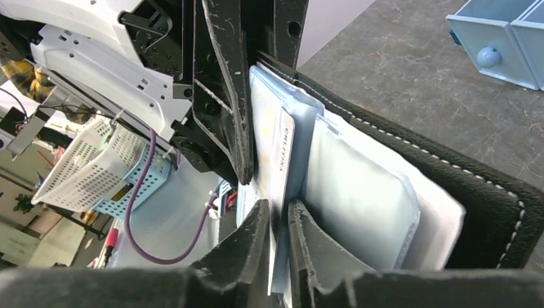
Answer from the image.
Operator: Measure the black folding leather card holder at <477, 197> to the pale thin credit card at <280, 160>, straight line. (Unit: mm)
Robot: 74
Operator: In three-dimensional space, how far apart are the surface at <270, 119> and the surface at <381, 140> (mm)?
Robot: 57
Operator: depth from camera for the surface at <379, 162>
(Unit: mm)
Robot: 89
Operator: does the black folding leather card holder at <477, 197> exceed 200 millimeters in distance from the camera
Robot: no
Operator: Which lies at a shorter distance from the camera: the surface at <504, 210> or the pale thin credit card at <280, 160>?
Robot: surface at <504, 210>
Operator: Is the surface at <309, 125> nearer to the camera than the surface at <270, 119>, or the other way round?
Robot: surface at <309, 125>
